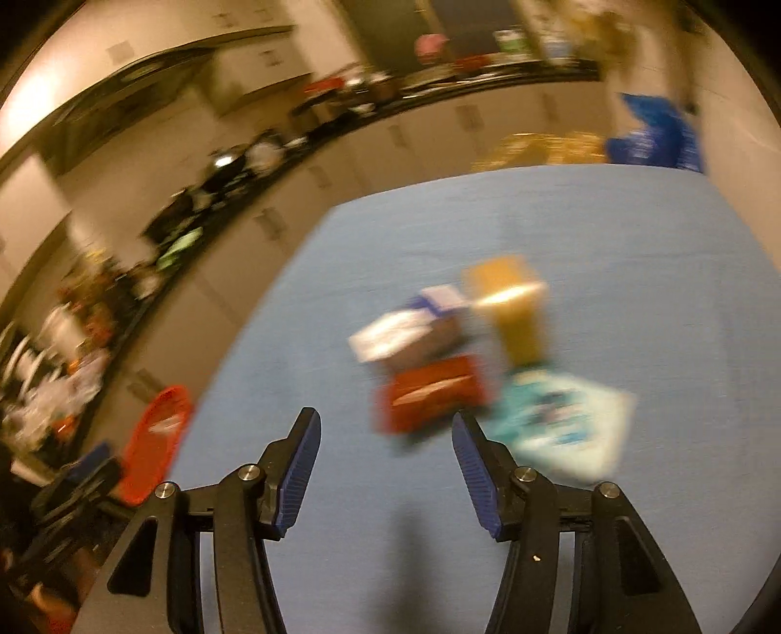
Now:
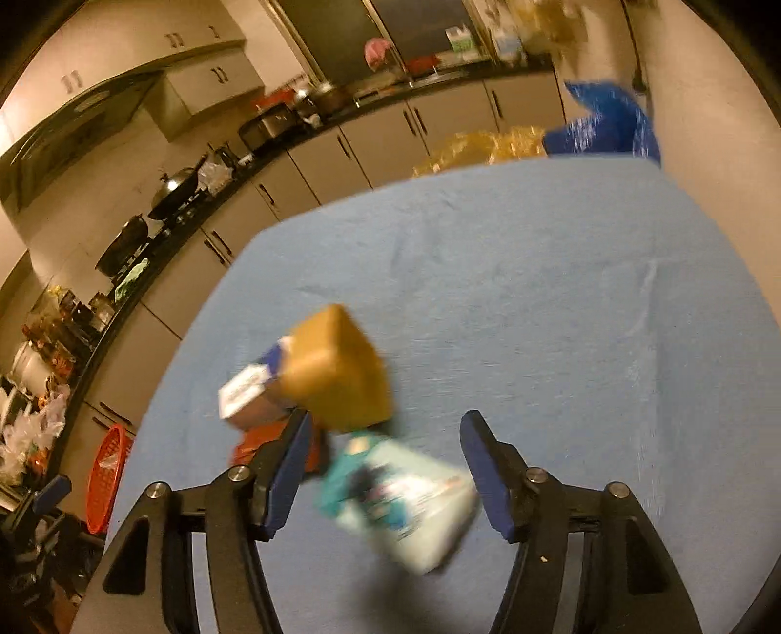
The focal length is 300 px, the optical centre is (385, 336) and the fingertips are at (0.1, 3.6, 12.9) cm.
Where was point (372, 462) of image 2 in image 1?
[551, 390]
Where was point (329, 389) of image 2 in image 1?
[518, 323]
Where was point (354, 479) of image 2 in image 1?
[532, 405]
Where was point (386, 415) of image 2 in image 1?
[538, 357]
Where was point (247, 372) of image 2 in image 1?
[391, 318]
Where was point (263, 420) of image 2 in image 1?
[416, 364]
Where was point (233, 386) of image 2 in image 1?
[372, 332]
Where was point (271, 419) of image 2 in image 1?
[426, 362]
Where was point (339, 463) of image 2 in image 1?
[507, 394]
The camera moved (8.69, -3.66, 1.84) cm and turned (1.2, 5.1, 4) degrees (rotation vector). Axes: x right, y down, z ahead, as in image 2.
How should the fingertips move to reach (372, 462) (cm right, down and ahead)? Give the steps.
Same point in image 1: (551, 390)
Lens distortion: too large to triangulate
Estimated depth ≈ 14.5 cm
Right of the camera ≈ -0.6 cm
Down from the camera ≈ 6.5 cm
From the fingertips = (right, down, depth) − fingertips = (-0.6, 6.5, 14.5) − (0.1, 3.6, 12.9) = (-0.7, 2.9, 1.6) cm
Between the fingers? no
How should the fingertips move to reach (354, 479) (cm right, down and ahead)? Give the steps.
Same point in image 1: (532, 405)
Lens distortion: too large to triangulate
Estimated depth ≈ 14.2 cm
Right of the camera ≈ -1.6 cm
Down from the camera ≈ 7.4 cm
From the fingertips = (right, down, depth) − fingertips = (-1.6, 7.4, 14.2) − (0.1, 3.6, 12.9) = (-1.7, 3.8, 1.3) cm
Between the fingers? no
